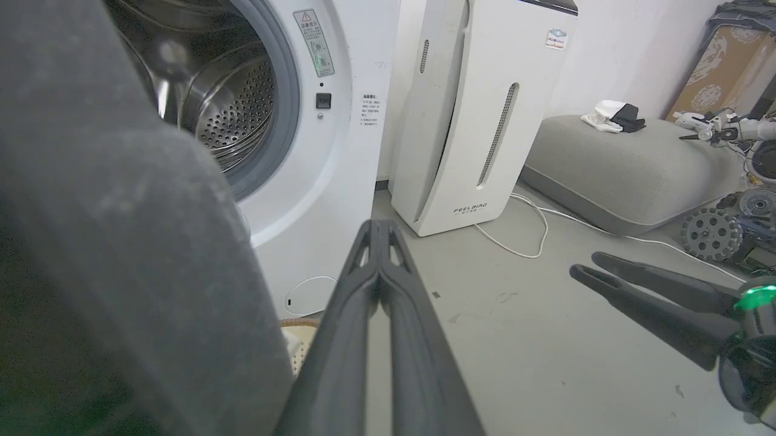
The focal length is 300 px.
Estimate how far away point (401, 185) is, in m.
1.01
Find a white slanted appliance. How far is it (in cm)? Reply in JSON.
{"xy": [494, 41], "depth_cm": 65.6}
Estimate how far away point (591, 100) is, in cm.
138.5
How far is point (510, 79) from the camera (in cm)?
73.3
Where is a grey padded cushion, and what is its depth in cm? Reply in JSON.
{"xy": [637, 177], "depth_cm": 93.3}
